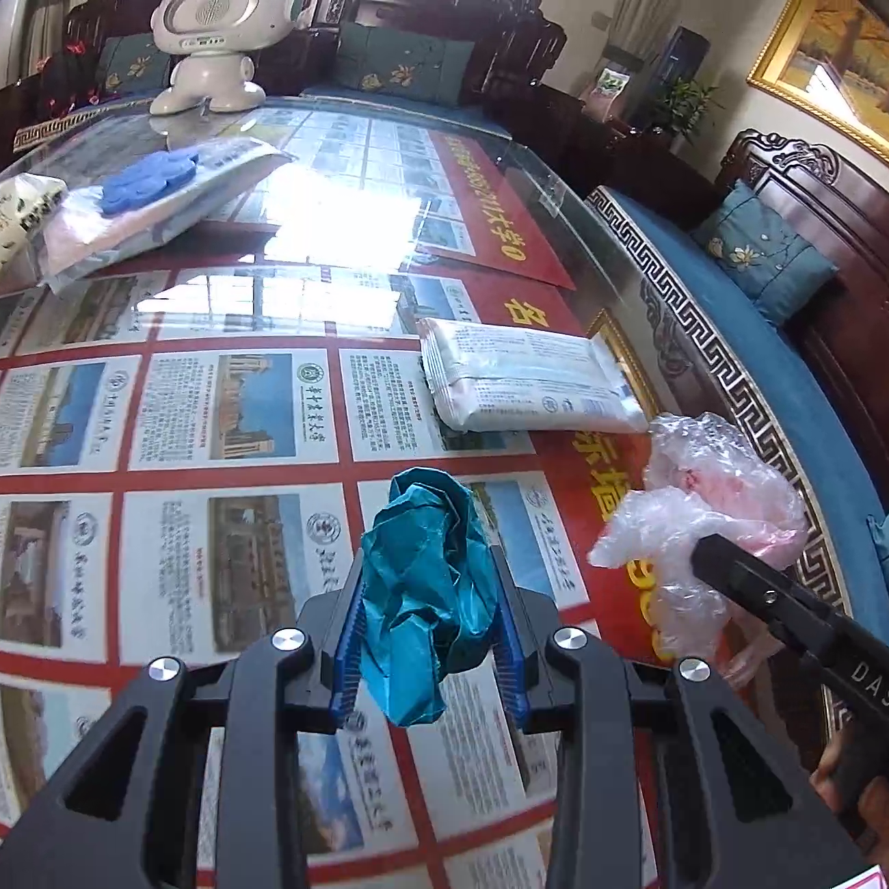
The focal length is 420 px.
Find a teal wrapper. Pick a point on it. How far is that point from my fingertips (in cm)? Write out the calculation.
Where the fingertips would meet: at (428, 566), depth ≈ 13.1 cm
Teal wrapper: at (432, 591), depth ≈ 8.7 cm
Forward = object depth − fingertip depth = 8.7 − 13.1 = -4.4 cm
Right of the fingertips ≈ 0.1 cm
Down from the fingertips ≈ -0.6 cm
Straight-line distance = √(forward² + right² + down²) = √((-4.4)² + 0.1² + (-0.6)²) = 4.4 cm
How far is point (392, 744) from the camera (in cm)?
12.5
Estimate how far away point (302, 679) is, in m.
0.068
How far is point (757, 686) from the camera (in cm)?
17.4
